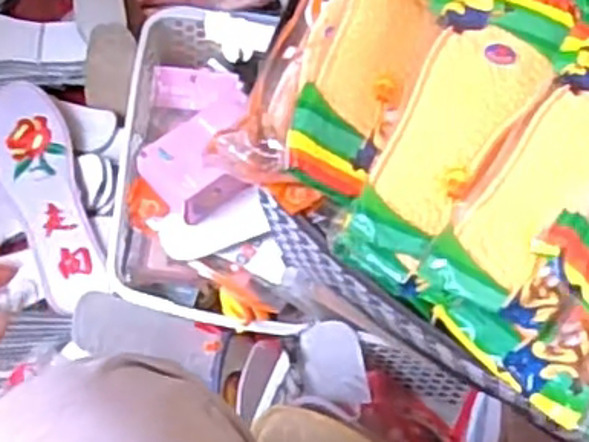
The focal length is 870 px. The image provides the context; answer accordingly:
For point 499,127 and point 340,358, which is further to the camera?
point 340,358

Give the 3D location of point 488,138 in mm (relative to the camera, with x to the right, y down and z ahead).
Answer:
(106, -46, 484)

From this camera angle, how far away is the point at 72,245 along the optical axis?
0.790 m

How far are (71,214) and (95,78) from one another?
14.9 centimetres

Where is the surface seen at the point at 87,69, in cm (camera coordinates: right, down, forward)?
(-20.7, -15.2, 85.7)

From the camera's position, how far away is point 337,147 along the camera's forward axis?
1.605 feet

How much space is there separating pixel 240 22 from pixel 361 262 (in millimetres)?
394

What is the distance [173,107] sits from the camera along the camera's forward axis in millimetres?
823

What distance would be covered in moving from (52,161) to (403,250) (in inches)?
18.13

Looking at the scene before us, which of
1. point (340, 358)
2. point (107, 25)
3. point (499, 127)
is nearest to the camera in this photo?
point (499, 127)

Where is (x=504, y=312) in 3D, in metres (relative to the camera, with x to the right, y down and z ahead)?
(0.103, 0.045, 0.441)

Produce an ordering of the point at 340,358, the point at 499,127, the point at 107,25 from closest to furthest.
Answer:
the point at 499,127 < the point at 340,358 < the point at 107,25

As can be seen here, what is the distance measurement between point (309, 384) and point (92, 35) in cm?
40.2

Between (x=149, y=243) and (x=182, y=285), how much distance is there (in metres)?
0.049

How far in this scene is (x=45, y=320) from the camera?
0.769 m

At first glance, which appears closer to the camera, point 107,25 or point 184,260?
point 184,260

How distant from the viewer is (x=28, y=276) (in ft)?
2.561

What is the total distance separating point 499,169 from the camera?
47.3cm

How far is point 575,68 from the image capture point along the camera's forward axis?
48.9cm

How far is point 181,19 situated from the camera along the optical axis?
2.731 feet

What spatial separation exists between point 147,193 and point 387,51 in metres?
0.322

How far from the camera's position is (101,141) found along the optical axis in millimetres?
842
